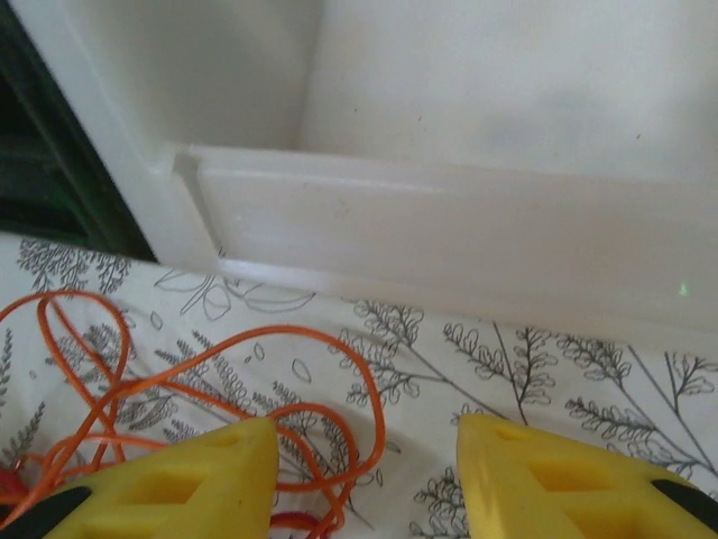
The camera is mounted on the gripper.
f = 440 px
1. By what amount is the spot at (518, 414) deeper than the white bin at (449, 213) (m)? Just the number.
0.034
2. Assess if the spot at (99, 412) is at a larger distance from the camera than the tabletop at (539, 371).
Yes.
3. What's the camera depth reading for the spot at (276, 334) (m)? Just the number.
0.117
